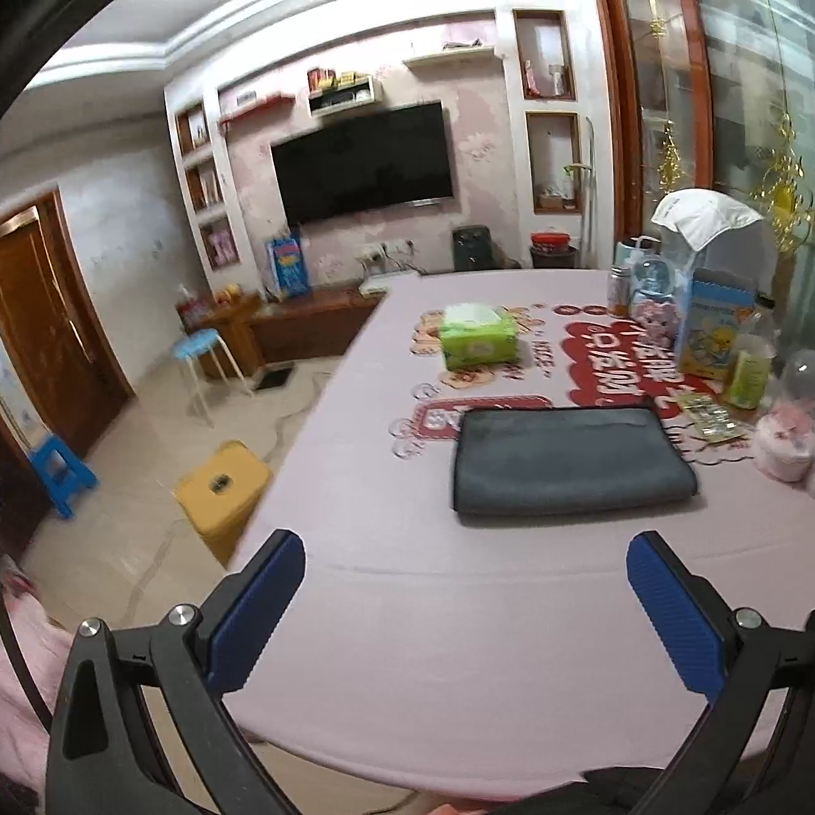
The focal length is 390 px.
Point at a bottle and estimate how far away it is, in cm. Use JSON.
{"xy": [754, 349], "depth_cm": 43.9}
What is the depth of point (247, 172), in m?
1.888
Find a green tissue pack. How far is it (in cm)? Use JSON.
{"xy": [476, 335], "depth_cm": 65.6}
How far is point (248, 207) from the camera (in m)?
2.055
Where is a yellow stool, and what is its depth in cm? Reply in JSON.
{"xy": [218, 496], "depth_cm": 91.7}
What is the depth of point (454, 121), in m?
1.721
